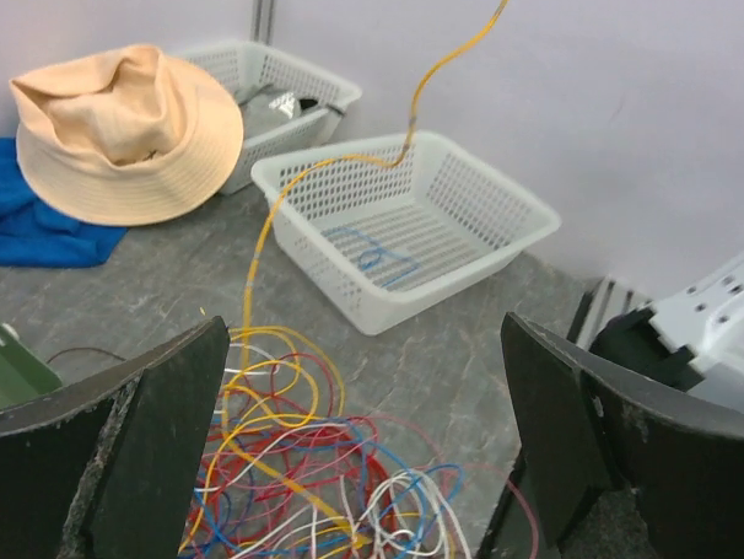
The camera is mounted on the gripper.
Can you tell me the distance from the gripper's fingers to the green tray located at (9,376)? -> 406 mm
